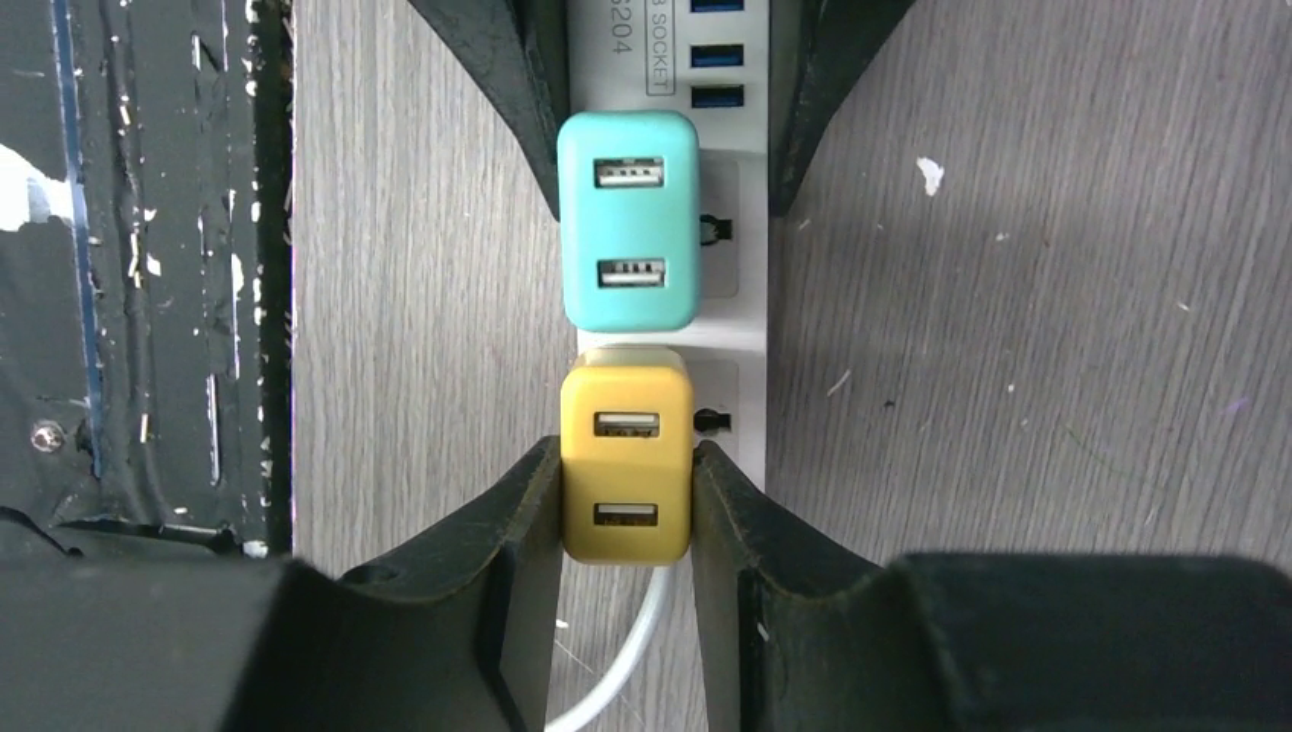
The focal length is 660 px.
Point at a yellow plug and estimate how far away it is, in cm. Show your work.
Pixel: (625, 389)
Edge pixels: (561, 455), (690, 455)
Span in pixels = 690 - 561 = 129 px
Physical span ~ 2.5 cm
Depth = focal length * physical span / span in pixels = 660 * 2.5 / 129 = 12.8 cm
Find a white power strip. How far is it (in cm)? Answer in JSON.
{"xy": [634, 37], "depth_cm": 15.5}
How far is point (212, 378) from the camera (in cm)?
21.9
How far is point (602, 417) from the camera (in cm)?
12.7
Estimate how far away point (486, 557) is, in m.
0.080
